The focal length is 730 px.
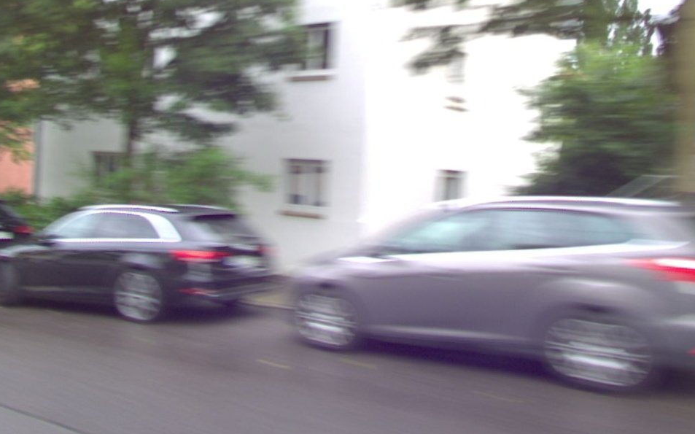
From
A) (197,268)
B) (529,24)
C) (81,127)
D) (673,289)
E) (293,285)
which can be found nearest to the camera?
(673,289)

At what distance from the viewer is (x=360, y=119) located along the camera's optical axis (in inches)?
578

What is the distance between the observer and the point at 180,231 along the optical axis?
8781 millimetres

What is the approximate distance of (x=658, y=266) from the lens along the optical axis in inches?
207

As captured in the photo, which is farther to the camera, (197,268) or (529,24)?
(529,24)

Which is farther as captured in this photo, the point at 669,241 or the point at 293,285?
the point at 293,285

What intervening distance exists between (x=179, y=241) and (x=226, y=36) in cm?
529

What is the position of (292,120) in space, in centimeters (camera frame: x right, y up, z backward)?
(-119, 203, -1573)

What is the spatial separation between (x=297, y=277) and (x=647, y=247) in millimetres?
3425

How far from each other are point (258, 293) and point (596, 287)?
472 cm

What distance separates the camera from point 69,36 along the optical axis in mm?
14467

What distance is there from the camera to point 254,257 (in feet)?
30.2

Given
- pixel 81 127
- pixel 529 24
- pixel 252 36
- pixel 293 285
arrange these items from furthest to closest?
pixel 81 127
pixel 252 36
pixel 529 24
pixel 293 285

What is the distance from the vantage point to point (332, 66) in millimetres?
14997

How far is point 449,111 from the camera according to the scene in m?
17.1

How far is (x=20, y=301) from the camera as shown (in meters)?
10.4

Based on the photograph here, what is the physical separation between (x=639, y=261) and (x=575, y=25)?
6078mm

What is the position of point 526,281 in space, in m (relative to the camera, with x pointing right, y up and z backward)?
(1.43, -0.49, -5.81)

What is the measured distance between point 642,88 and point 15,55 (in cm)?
1302

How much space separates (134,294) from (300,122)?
7.33 m

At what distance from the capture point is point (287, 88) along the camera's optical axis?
15758 millimetres

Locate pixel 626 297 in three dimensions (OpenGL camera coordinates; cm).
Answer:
(205, -57, -535)

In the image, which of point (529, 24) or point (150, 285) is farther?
point (529, 24)
